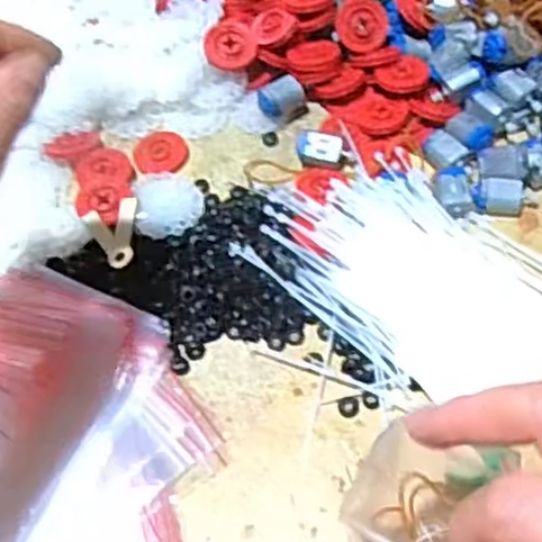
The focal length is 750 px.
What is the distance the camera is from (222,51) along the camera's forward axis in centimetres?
46.7

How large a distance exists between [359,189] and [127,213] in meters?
0.131

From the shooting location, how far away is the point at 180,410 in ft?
1.243

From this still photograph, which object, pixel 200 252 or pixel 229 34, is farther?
pixel 229 34

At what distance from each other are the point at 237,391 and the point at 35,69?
17.9 centimetres

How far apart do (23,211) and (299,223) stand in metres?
0.163

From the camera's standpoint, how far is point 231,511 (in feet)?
1.154

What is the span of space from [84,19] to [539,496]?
429mm

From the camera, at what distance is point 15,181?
0.457 metres

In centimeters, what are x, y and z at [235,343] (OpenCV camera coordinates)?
(-1.8, 3.8, 39.7)

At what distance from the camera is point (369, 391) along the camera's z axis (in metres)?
0.370

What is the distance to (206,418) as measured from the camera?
1.236 feet

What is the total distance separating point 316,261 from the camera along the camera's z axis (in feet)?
1.292

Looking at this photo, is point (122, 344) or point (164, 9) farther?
point (164, 9)

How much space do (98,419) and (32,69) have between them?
17.0cm

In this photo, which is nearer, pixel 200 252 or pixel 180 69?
pixel 200 252

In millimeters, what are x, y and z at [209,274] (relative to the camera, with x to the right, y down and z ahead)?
(-32, 2, 403)

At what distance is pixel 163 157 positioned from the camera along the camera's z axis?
0.463m

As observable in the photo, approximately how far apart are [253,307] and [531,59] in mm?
220

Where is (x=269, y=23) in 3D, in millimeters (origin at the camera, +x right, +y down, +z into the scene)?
(-1, -154, 470)

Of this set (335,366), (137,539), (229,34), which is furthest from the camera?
(229,34)

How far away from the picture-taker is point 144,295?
0.404 metres

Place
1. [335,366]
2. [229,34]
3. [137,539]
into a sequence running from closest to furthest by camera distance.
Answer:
[137,539], [335,366], [229,34]
